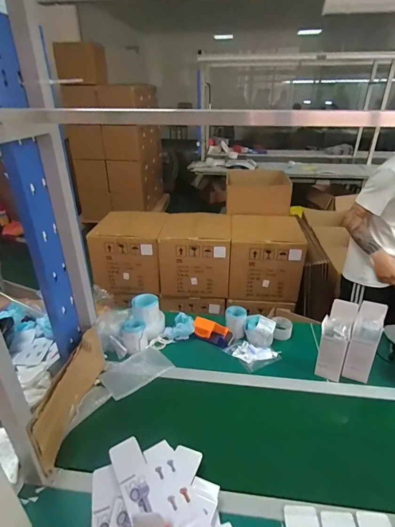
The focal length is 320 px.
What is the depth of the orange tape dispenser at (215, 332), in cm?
118.7
